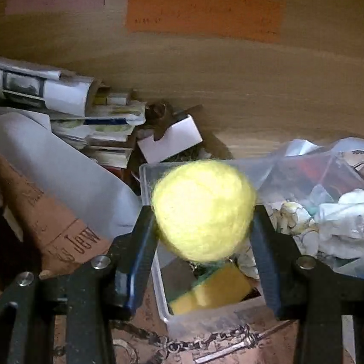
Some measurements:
Question: What depth does the camera see the printed brown tablecloth at (213,349) at?
Answer: 19 cm

Question: Can you estimate how far the printed brown tablecloth at (213,349) is from the yellow felt ball at (203,210)?
Answer: 16 cm

Question: How far away from the viewer does the yellow felt ball at (203,210) sit?
Answer: 10 cm

Question: Distance of the wooden back panel at (290,84) from the lens?
Answer: 35 cm

Question: By how much does the camera's distance to the spot at (325,155) exceed its distance to the spot at (251,301)?
Answer: 15 cm

Question: Which is farther out, the spot at (283,266) or the spot at (182,25)?
Answer: the spot at (182,25)

